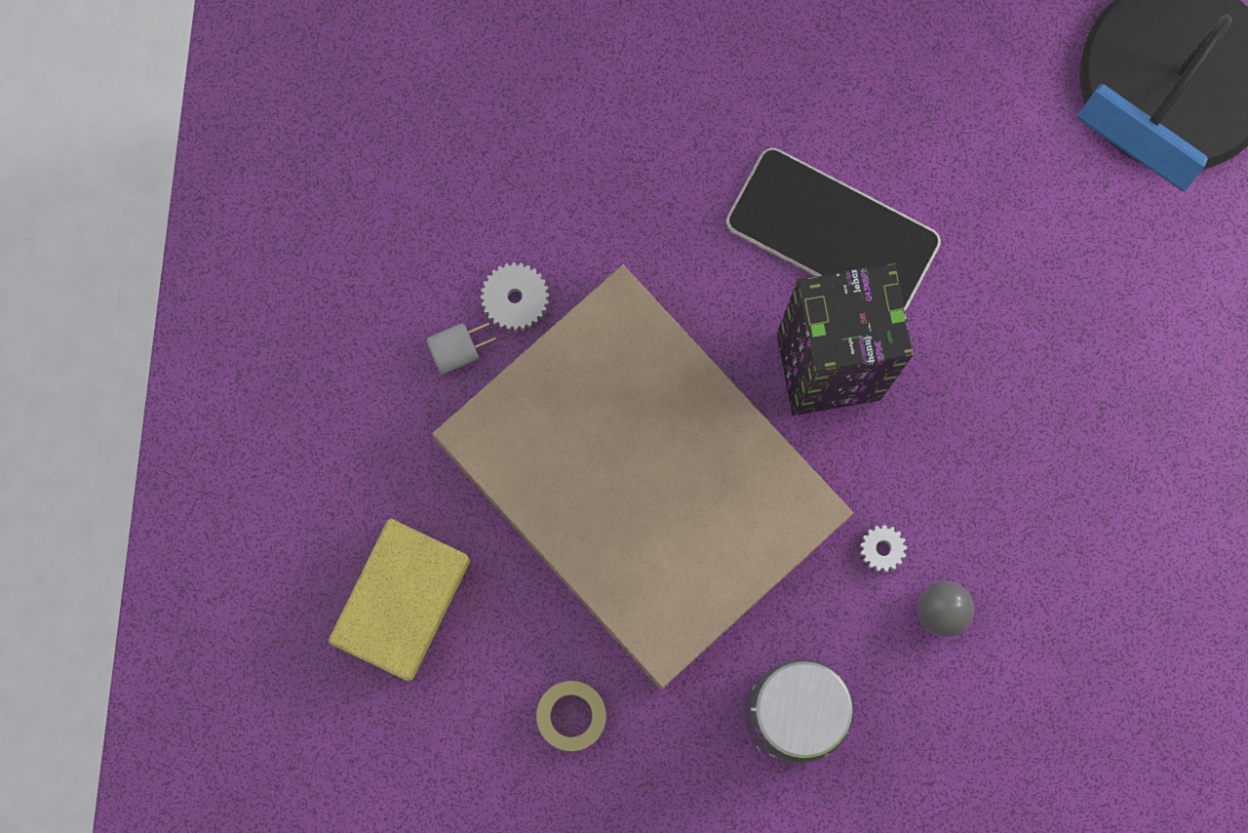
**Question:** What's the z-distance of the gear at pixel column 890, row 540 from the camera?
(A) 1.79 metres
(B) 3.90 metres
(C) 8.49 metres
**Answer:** A

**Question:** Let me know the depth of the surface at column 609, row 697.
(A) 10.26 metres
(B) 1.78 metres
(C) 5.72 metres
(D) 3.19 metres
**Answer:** B

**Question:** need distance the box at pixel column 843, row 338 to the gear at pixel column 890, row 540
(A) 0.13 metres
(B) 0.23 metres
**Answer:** B

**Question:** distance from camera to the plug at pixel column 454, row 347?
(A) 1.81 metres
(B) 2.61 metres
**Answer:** A

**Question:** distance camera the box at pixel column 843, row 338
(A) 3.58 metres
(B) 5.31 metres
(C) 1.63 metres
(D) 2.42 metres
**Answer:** C

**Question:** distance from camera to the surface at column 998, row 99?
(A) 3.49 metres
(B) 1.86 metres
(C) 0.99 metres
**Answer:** B

